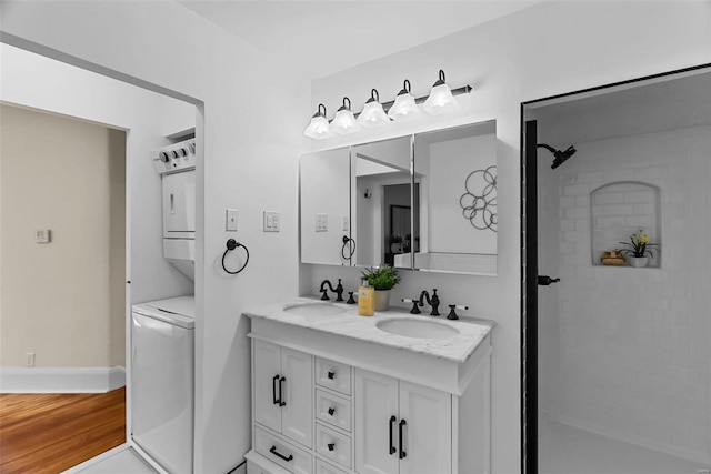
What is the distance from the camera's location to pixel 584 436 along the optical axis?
2252mm

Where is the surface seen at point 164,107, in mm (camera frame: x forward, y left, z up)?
(2553, 1367, 933)

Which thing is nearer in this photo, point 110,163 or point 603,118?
point 603,118

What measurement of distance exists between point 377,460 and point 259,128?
176 centimetres

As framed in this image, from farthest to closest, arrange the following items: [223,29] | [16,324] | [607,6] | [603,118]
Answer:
[16,324]
[603,118]
[223,29]
[607,6]

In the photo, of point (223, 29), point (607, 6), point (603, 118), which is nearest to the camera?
point (607, 6)

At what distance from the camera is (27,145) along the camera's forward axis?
9.34 feet

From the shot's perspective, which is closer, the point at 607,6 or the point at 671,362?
the point at 607,6

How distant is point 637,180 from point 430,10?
1.65 meters

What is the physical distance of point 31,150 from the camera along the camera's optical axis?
2859 mm

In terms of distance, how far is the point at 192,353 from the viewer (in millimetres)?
1803

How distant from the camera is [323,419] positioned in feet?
5.34

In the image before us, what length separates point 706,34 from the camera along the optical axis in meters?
1.31

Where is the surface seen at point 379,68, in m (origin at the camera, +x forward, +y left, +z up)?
(2.12, -0.14, 1.01)

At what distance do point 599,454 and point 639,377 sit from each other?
1.74 feet

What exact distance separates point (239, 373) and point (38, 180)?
248cm

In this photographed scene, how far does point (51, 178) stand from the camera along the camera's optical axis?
2908 mm

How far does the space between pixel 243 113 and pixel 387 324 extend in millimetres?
1358

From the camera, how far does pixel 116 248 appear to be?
305 centimetres

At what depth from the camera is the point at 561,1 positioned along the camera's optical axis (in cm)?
157

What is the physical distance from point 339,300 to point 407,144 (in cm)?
101

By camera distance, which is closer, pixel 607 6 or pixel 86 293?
pixel 607 6

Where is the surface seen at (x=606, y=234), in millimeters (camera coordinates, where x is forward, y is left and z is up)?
(2340, -1648, 15)
